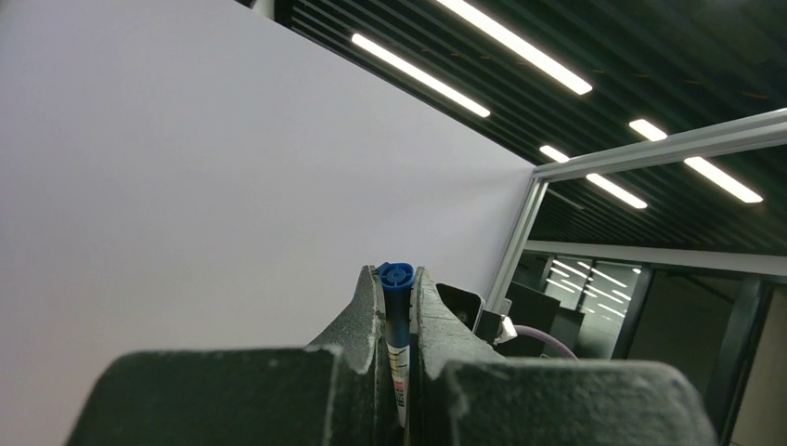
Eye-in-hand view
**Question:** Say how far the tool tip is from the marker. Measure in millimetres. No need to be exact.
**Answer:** 20 millimetres

